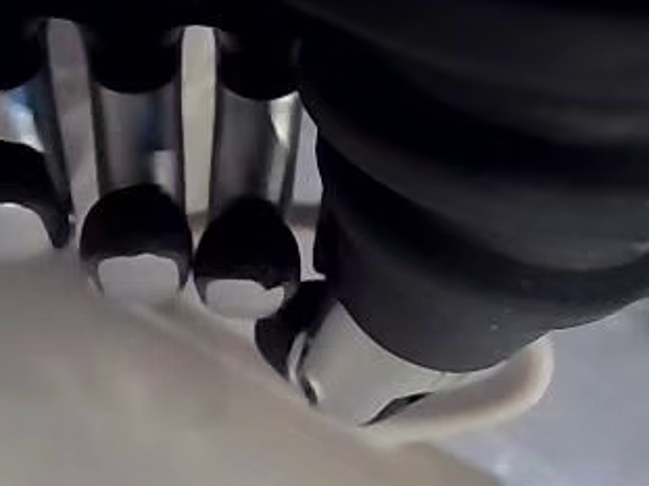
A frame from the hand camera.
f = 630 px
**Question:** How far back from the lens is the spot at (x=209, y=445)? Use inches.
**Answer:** I'd say 5.5 in.

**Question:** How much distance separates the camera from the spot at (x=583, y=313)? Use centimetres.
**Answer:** The camera is 7.5 cm from the spot at (x=583, y=313).

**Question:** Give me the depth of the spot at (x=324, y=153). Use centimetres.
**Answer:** 8.0 cm from the camera.

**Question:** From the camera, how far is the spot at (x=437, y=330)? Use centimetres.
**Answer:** Maybe 8.4 cm.

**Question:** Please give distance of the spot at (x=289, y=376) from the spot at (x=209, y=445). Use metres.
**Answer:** It's about 0.037 m.

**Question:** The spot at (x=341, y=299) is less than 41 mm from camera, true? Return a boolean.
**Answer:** false

